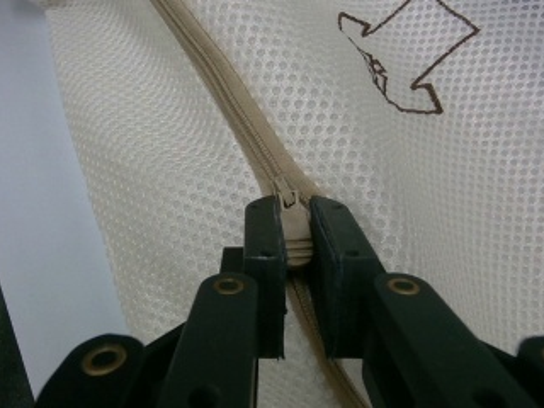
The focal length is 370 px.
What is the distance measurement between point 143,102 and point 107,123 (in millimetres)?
17

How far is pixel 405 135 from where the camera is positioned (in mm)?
154

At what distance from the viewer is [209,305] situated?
63 mm

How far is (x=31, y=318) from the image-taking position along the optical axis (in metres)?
0.16

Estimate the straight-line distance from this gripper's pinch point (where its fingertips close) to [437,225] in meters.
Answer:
0.06

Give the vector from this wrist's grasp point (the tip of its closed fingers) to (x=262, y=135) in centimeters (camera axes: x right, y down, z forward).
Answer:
(-0.8, -2.6, -0.6)

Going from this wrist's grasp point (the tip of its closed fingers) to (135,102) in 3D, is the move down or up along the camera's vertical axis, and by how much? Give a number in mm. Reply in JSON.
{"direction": "up", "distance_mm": 48}

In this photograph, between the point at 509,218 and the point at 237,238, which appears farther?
the point at 509,218

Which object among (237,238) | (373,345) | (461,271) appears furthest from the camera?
(461,271)

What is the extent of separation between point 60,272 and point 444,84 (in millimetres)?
191

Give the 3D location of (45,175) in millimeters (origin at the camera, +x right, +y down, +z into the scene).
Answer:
(-109, -14, 174)

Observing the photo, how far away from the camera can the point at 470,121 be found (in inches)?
6.21

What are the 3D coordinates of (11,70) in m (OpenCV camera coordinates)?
(-0.134, -0.069, 0.184)

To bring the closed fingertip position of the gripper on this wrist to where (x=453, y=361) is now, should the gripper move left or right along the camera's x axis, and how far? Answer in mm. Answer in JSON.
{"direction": "right", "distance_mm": 20}

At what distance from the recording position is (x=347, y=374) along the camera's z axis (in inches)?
3.58

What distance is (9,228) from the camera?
0.551 ft

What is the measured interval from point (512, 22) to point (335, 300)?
158 mm

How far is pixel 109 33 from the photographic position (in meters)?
0.17

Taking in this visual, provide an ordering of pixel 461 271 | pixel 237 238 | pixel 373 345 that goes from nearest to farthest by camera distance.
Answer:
pixel 373 345 → pixel 237 238 → pixel 461 271

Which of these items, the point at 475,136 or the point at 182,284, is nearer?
the point at 182,284

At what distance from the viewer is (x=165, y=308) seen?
0.11m

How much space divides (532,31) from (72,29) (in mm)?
205

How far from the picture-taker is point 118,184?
126 mm

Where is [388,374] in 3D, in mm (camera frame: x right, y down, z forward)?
(20, 30, 65)

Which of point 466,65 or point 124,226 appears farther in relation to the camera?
point 466,65

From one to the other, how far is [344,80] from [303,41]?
1.7 centimetres

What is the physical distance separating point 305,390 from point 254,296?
0.04 m
